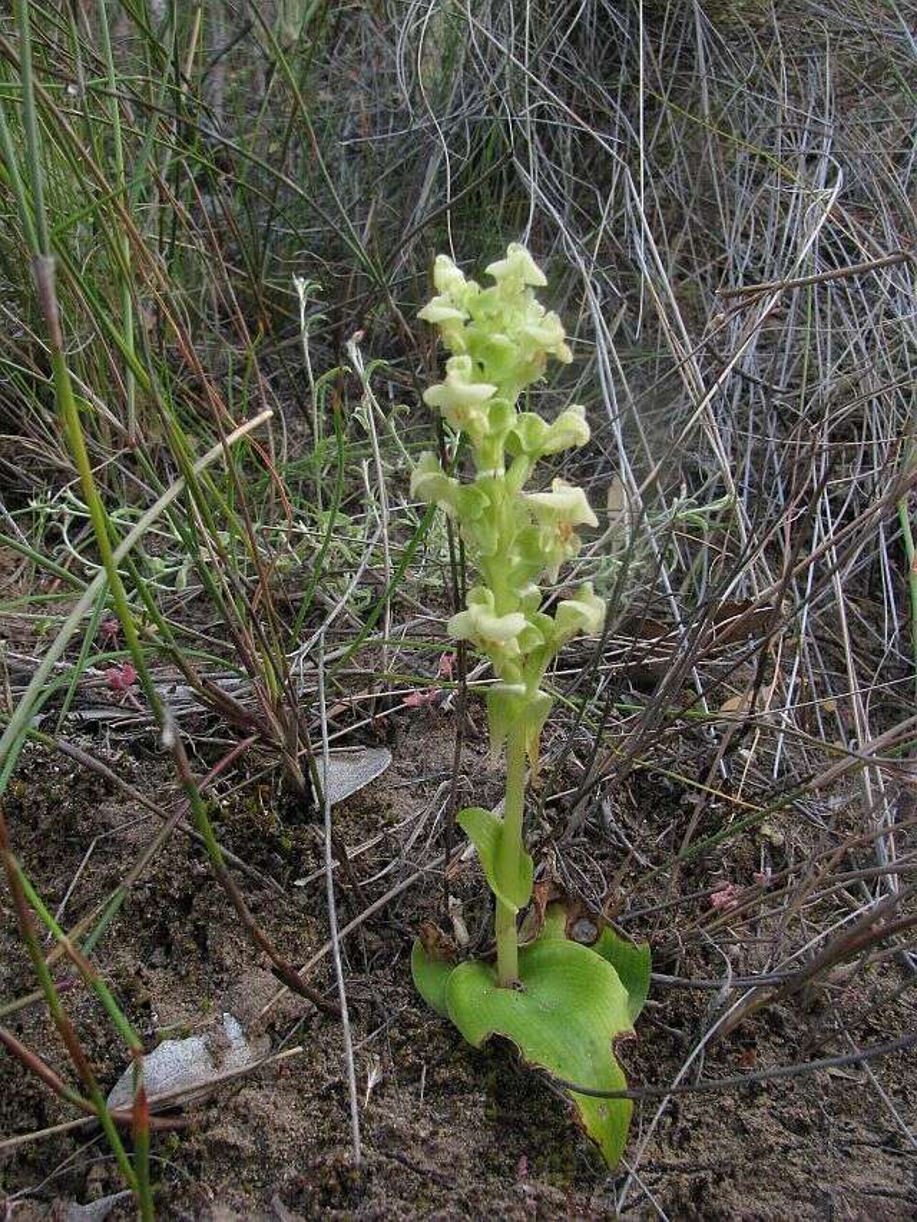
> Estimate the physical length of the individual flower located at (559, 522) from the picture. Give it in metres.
About 0.02 metres
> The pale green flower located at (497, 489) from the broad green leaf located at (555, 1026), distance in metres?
About 0.12 metres
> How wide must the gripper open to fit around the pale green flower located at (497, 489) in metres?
About 0.04 metres
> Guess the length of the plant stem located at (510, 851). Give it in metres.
About 0.06 metres
